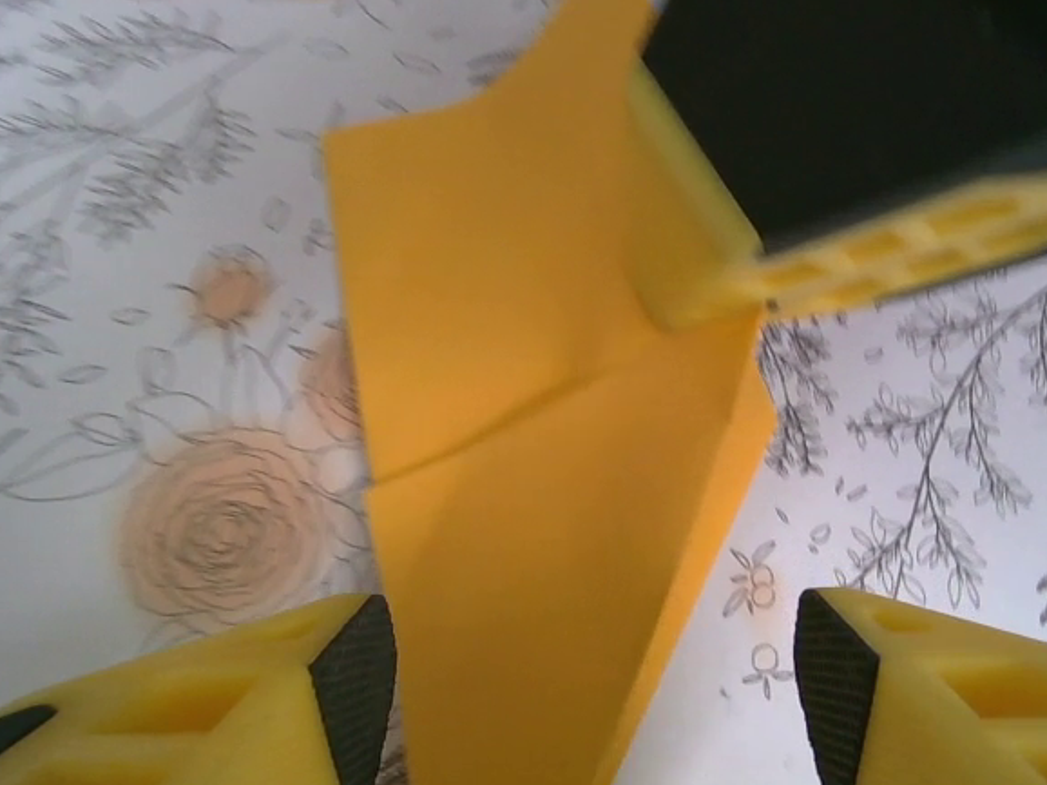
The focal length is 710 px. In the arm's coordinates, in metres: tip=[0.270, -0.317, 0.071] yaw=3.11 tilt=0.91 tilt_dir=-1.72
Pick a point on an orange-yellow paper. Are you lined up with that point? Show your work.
Orange-yellow paper: pixel (564, 448)
Where the gripper would land, going straight down: (559, 646)
Gap right in the image ≈ 0.000 m
Gap up in the image ≈ 0.037 m
Image right, in the arm's axes = (cos(yaw), sin(yaw)) = (cos(3.11), sin(3.11)) = (-1.000, 0.032)
Image up, in the arm's axes = (-sin(yaw), cos(yaw)) = (-0.032, -1.000)
Move = gap right × image right + gap up × image up = 0.000 × (-1.000, 0.032) + 0.037 × (-0.032, -1.000) = (-0.001, -0.037) m
New position = tip + move = (0.270, -0.317) + (-0.001, -0.037) = (0.269, -0.354) m
Length of the move = √((-0.001)² + (-0.037)²) = 0.037 m
Lined up (within 0.02 m)? 0.037 ≥ 0.02, so no
